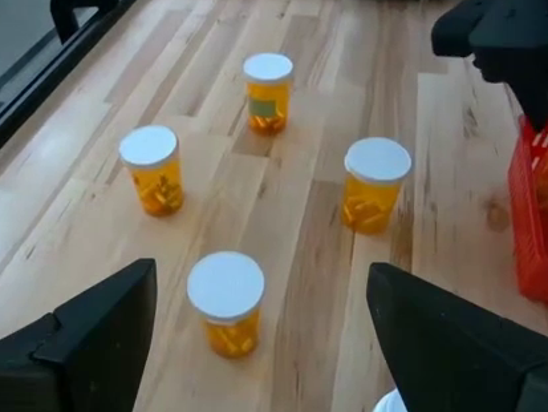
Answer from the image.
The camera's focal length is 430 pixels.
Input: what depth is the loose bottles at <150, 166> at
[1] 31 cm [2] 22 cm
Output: [1] 31 cm
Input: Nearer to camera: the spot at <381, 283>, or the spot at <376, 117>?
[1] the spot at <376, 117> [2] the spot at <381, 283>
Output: [2] the spot at <381, 283>
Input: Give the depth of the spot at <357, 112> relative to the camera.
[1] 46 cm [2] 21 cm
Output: [1] 46 cm
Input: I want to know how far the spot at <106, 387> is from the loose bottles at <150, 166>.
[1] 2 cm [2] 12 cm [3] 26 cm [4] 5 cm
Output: [3] 26 cm
